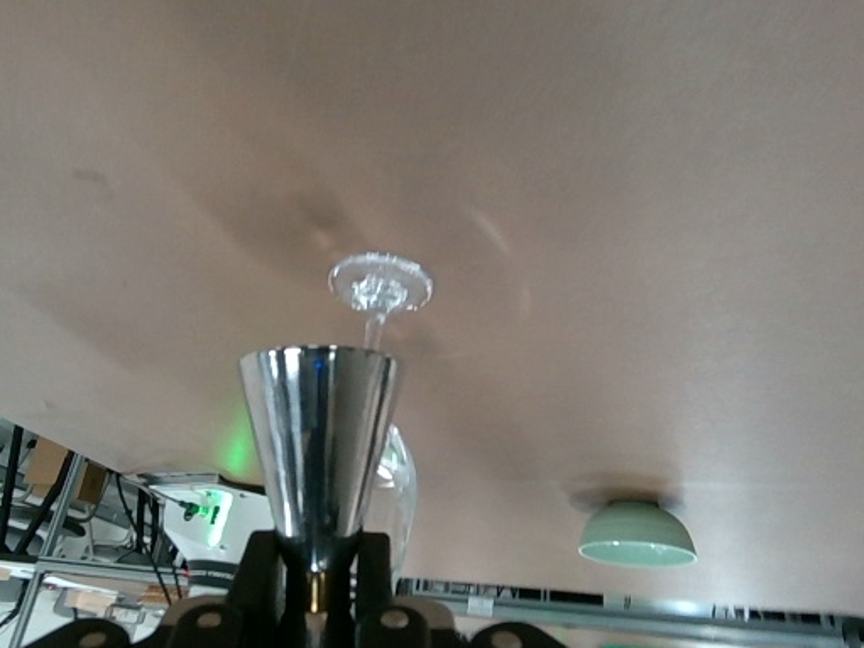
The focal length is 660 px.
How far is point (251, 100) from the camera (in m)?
0.32
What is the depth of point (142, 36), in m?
0.29
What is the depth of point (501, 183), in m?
0.34
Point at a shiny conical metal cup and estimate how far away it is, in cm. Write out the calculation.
Position in the image: (322, 400)
Edge pixels: (318, 347), (318, 572)
Size in pixels = 572 - 347 = 225 px
Actual size ≈ 4.9 cm
Distance = focal length · actual size / size in pixels = 660 · 4.9 / 225 = 14.4 cm
